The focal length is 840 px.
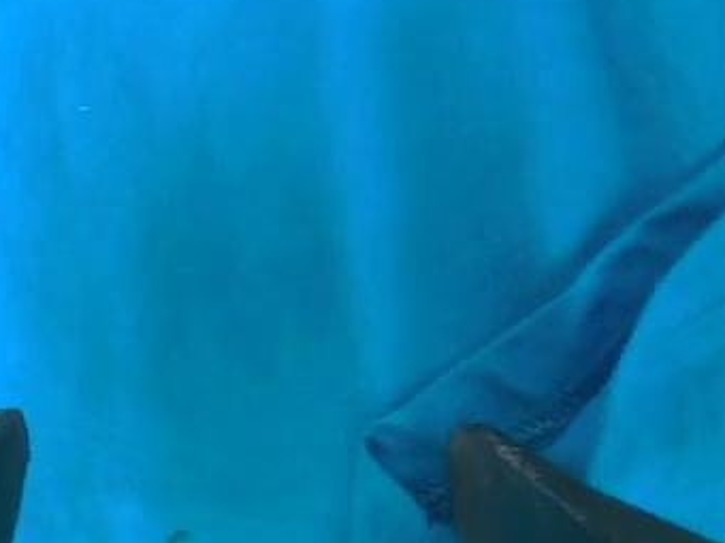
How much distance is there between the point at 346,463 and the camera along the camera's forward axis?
0.508 ft

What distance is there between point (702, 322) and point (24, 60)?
128 mm

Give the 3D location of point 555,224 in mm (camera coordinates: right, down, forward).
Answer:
(32, -8, 147)

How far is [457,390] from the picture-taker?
151mm

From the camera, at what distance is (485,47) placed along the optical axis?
14.5cm

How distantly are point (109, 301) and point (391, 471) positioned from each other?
62mm

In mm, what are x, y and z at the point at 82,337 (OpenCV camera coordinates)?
(-55, 13, 157)

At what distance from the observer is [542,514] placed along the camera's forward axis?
107mm

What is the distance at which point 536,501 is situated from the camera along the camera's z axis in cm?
11.0

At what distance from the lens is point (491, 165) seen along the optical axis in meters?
0.147

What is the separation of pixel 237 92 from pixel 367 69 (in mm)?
23

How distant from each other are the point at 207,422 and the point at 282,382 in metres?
0.017

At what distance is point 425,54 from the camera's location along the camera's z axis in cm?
14.6

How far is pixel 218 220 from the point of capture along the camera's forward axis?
0.153 meters

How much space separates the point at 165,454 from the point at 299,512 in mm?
28

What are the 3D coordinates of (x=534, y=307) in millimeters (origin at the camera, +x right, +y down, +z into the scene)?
(29, 7, 149)

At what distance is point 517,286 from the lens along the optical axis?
0.489 ft

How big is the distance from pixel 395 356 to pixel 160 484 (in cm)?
5.3
